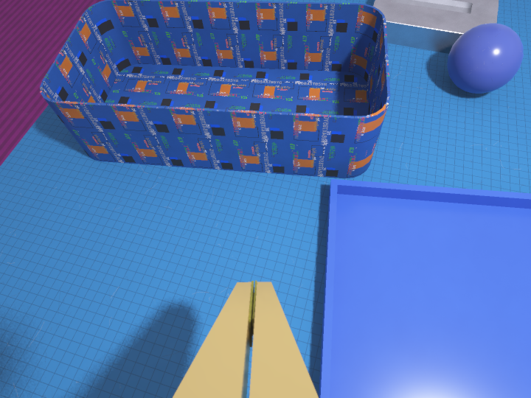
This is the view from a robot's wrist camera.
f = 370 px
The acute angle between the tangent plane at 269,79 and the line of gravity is 90°.
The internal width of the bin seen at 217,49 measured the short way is 14.4 centimeters.
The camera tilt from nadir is 31°.
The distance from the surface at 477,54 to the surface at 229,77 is 25.5 centimeters.
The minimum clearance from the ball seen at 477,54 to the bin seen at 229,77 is 7.5 centimeters.
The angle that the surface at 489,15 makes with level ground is 0°.
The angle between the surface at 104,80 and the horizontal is 90°.
